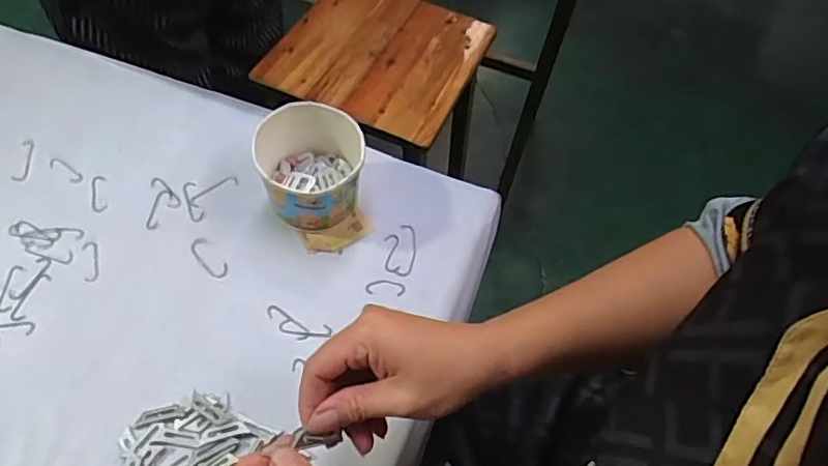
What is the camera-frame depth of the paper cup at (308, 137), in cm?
49.6
